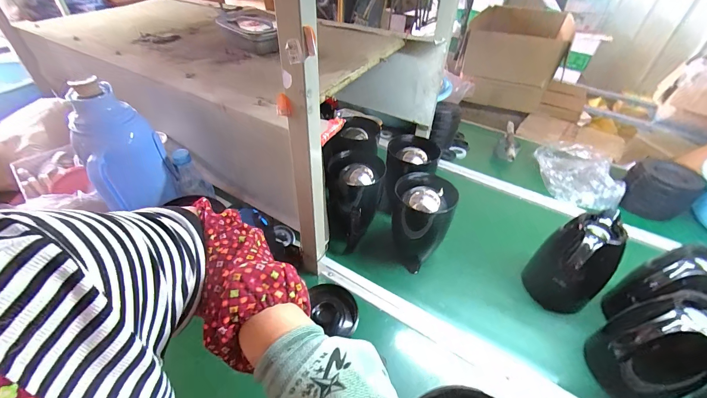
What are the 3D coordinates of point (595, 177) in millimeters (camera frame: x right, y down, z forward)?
(713, -64, 914)

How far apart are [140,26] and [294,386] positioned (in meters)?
1.24

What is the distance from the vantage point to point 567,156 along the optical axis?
3.469 ft

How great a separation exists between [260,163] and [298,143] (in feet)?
0.59

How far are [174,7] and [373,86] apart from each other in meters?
0.91

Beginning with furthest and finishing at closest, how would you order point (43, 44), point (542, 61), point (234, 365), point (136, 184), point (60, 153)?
point (542, 61) → point (43, 44) → point (60, 153) → point (136, 184) → point (234, 365)

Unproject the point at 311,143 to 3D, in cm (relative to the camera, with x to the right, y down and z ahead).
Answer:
(-6.7, -8.9, 49.7)

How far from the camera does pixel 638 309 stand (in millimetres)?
514

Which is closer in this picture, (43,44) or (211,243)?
(211,243)

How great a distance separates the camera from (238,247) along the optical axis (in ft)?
1.11

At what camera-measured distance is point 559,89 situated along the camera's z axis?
1.66 meters

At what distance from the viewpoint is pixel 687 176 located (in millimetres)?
852

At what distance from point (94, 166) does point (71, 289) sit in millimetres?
449

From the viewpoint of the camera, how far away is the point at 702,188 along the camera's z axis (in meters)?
0.81

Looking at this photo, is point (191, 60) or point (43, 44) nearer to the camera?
point (191, 60)

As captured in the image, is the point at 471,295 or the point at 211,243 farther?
the point at 471,295

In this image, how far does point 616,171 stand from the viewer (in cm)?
99.4

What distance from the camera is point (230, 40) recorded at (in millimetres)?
767

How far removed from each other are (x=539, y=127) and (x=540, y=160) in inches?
23.24

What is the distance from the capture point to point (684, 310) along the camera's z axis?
463 mm

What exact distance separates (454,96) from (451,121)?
61.6cm

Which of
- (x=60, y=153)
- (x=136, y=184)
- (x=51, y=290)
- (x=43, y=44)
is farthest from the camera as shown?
(x=43, y=44)

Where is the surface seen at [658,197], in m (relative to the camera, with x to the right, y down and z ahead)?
(0.843, -0.004, 0.859)
